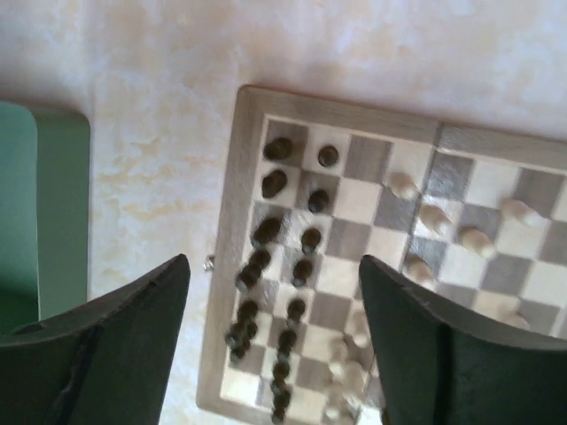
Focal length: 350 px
Looking at a transparency of this image from the side where it reads correctly, is the pale pawn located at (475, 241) to the left or right? right
After a top-bottom mirror of this image, would the pale pawn sit in the left or right half? right
